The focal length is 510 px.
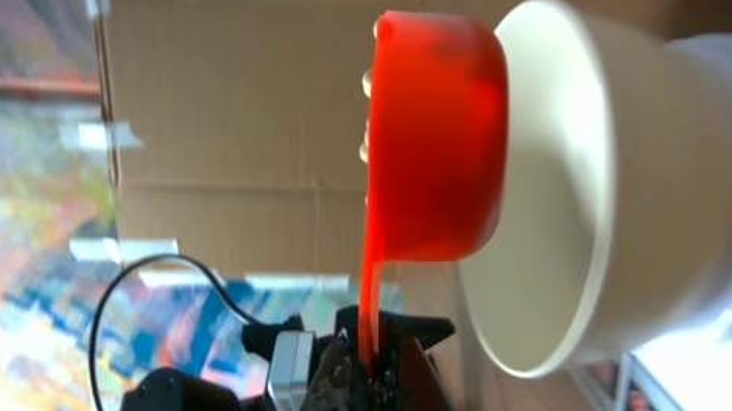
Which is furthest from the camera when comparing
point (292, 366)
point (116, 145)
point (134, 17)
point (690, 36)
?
point (116, 145)

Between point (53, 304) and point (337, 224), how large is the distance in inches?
26.89

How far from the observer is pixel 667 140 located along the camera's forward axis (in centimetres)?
16.1

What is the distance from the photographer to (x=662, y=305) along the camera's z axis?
180 mm

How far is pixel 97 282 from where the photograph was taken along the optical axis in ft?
3.748

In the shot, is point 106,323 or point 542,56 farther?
point 106,323

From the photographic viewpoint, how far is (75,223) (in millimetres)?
1082

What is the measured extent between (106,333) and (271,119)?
0.656 m

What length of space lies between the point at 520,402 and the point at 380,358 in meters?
0.430

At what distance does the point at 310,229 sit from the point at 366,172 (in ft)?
0.591

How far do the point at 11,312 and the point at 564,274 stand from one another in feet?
4.208

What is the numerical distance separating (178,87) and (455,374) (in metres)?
0.726

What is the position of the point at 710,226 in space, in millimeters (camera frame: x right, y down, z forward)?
(116, 7, 170)

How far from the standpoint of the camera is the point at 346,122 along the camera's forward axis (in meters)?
1.018

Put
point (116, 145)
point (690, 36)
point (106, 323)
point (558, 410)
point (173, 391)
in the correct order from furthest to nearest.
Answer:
point (106, 323), point (116, 145), point (558, 410), point (173, 391), point (690, 36)

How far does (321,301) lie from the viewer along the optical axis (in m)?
1.189

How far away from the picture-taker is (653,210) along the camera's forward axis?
0.159m

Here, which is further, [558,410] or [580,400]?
[558,410]

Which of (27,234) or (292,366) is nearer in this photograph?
(292,366)

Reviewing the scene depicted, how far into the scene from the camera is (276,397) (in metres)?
0.303

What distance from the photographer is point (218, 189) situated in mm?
1062

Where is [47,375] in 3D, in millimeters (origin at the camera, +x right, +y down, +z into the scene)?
(-774, 414, 1221)

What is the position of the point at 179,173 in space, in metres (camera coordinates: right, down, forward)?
(-0.386, -0.067, 1.043)
